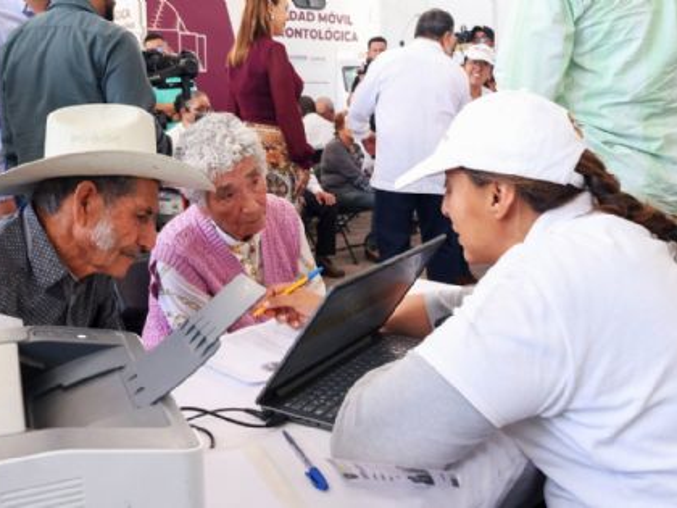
The camera sees the white baseball cap at 508,141 at a depth of 1.48 meters.
From the lens, the laptop keyboard at 344,379 is about 1.72 meters away.
The distance from the camera to the spot at 398,315 minus the distance to the spot at 629,415 comes out to 0.59 meters.
The estimated distance from the laptop at 345,341 to the laptop keyboard at 344,379 is 0.10 meters.
The straw cowboy hat at 99,150 sits 1.65 meters from the camera.
The laptop at 345,341 has a depth from the camera of 1.80 meters.
The spot at 371,433 sits 1.42 meters from the camera.
The camera is separated from the spot at 605,336 by 1.34 meters.
